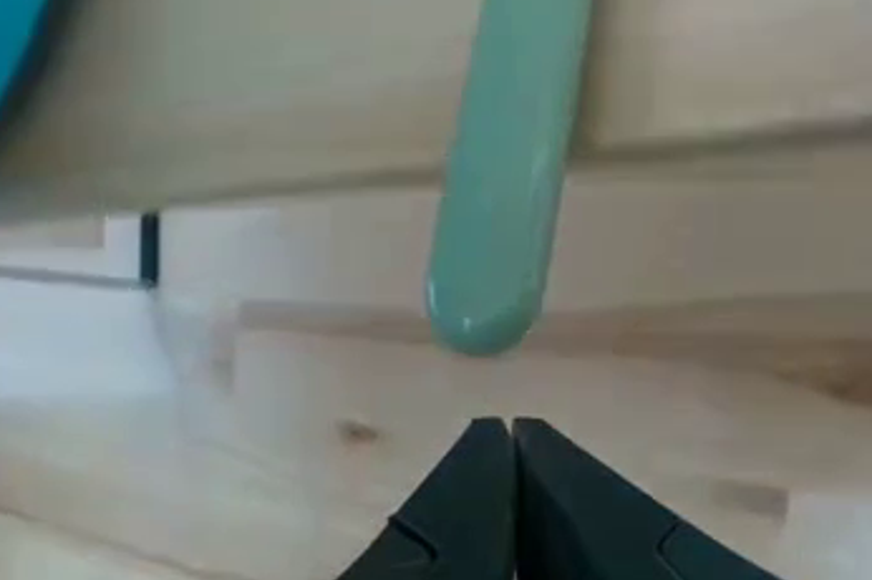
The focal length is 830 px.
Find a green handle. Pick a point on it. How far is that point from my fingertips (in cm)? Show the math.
Where the fingertips would meet: at (525, 463), depth ≈ 10.9 cm
Green handle: at (522, 127), depth ≈ 10.2 cm
Forward = object depth - fingertip depth = 10.2 - 10.9 = -0.7 cm
Right of the fingertips ≈ -0.1 cm
Down from the fingertips ≈ -4.3 cm
Total distance = √(forward² + right² + down²) = √((-0.7)² + (-0.1)² + (-4.3)²) = 4.4 cm
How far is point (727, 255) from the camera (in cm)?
24.1
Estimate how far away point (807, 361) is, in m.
0.229
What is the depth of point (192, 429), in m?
0.364
